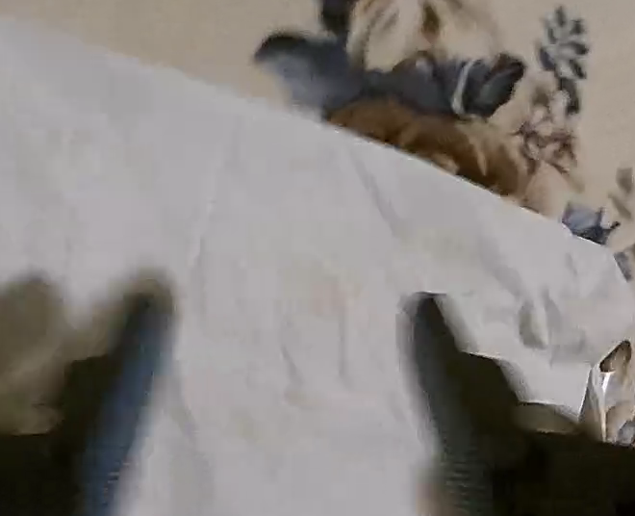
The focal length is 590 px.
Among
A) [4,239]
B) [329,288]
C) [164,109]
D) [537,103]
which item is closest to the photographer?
[4,239]

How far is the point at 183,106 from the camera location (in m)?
0.192

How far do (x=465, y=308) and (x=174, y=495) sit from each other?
0.144m

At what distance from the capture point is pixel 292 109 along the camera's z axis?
0.217 meters

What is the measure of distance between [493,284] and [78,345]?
7.07 inches

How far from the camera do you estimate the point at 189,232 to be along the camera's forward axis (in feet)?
0.631

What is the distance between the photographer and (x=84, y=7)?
0.171 meters

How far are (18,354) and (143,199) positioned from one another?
6.5cm

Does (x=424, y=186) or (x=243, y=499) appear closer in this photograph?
(x=243, y=499)

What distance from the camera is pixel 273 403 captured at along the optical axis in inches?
8.26

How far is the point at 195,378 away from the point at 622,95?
1.065 ft

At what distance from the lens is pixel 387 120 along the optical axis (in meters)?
0.241

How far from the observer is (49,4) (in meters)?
0.164

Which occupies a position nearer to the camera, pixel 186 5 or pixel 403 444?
pixel 186 5

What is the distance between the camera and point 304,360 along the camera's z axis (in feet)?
0.705

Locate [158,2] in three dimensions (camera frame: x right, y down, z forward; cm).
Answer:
(-5.5, -8.8, 18.5)

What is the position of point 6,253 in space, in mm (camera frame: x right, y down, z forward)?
(-94, 2, 163)

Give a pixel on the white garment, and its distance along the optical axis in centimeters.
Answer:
(182, 269), 19.1 centimeters
